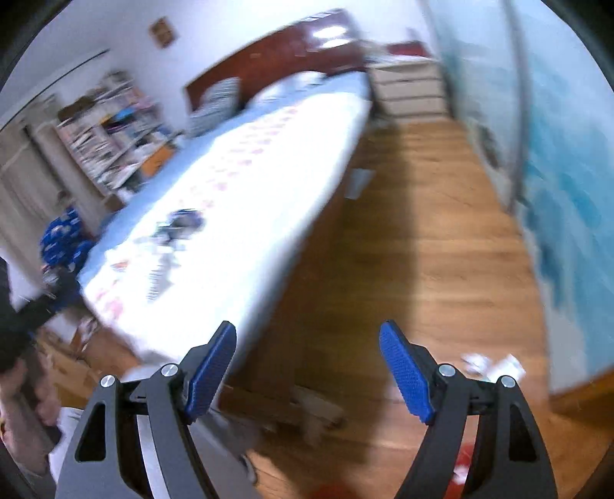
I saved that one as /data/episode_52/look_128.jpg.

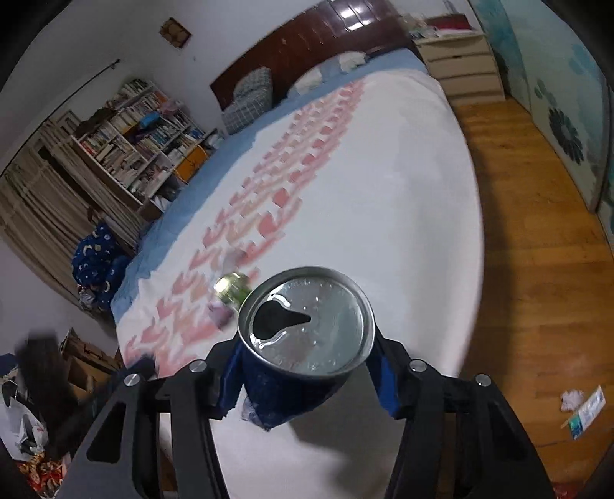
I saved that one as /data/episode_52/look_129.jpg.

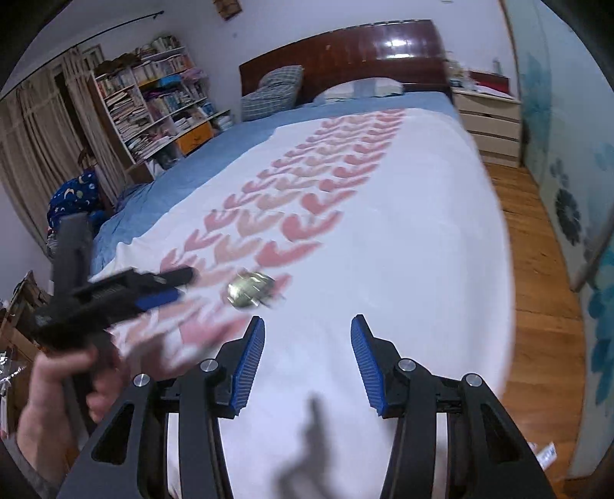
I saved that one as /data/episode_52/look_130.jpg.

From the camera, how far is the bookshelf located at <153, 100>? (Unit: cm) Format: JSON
{"result_cm": 158.1}
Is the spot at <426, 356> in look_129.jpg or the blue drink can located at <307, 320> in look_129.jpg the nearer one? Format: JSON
{"result": "blue drink can located at <307, 320> in look_129.jpg"}
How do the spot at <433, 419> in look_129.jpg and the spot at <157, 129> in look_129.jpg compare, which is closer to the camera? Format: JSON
{"result": "spot at <433, 419> in look_129.jpg"}
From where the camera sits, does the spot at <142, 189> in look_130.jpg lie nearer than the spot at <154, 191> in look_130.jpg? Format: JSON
{"result": false}
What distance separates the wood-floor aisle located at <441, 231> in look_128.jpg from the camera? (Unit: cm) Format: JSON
{"result_cm": 81.8}
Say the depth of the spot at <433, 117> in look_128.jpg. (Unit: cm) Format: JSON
{"result_cm": 133.7}
